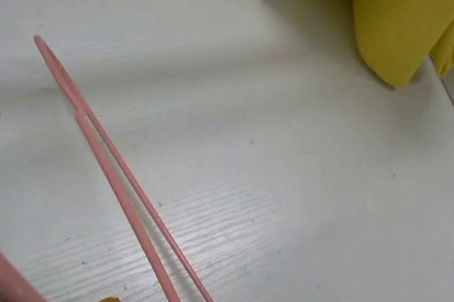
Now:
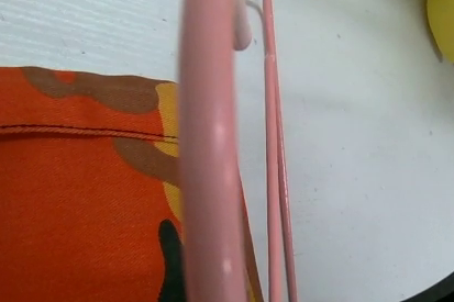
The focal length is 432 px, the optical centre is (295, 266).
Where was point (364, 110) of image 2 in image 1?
[298, 200]
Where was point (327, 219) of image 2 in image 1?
out of view
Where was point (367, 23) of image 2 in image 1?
[284, 108]
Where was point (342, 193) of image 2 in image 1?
[287, 299]
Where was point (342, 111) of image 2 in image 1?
[271, 216]
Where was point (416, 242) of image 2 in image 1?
out of view
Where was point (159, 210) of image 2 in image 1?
out of view
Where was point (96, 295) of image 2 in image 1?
out of view
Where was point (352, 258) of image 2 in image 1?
out of view
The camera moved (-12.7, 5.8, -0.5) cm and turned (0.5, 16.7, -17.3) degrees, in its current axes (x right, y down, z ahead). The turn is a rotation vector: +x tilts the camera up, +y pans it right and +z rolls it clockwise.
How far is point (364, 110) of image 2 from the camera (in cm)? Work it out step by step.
Same point in image 1: (298, 200)
Lens distortion: small
With the camera's turn undone = (298, 200) rotated by (-0.5, -16.7, 17.3) degrees = (191, 186)
Shift in x = 191 - 364 = -173 px
Pixels from centre = 191 - 295 = -104 px
Depth = (focal length * move right - pixels from centre * move ahead) / shift = (432 * (-12.7) - (-104) * (-0.5)) / (-173) = (-5486.4 - 52) / (-173) = -5538.4 / (-173) = 32.0 cm
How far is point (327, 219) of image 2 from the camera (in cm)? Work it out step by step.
Same point in image 1: out of view, so can't triangulate
Estimated depth: about 27.1 cm
